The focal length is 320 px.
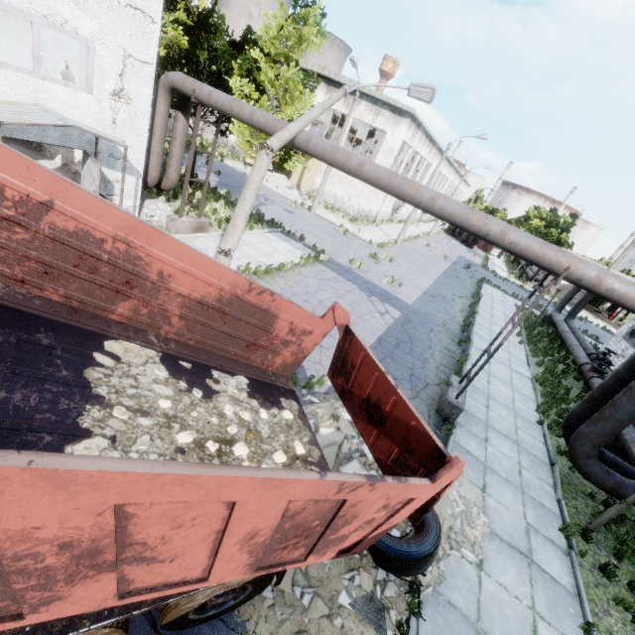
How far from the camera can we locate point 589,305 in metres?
48.2

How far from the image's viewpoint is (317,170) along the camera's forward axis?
32.1 metres

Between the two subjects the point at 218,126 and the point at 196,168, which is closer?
the point at 218,126

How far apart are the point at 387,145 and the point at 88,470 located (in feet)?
106

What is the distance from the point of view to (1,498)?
1.21m

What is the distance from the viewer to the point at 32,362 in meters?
2.95

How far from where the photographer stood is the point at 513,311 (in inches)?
990

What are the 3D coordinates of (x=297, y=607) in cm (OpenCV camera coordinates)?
(-28, 399, 437)

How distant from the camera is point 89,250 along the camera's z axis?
3.54 m

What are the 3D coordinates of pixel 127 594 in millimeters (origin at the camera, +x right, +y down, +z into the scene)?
(-1294, 1888, 2162)

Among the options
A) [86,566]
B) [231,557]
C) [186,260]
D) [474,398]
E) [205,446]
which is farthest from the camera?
[474,398]

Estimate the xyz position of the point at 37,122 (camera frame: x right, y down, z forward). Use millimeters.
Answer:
(-6700, -4661, 7590)

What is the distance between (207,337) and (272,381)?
1.41 metres

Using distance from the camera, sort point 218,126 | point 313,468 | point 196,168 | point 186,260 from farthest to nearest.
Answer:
point 196,168
point 218,126
point 313,468
point 186,260

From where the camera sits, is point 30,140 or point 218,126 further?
point 218,126

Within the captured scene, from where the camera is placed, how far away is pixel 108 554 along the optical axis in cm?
173

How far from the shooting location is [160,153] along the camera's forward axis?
12.6 meters

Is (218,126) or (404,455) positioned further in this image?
(218,126)

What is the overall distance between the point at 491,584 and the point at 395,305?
11.6 meters

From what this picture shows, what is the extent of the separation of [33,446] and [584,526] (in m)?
10.9

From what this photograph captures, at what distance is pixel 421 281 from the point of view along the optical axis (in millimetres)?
21828

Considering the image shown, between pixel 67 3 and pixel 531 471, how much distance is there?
1748cm

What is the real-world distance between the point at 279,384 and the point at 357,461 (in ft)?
6.81
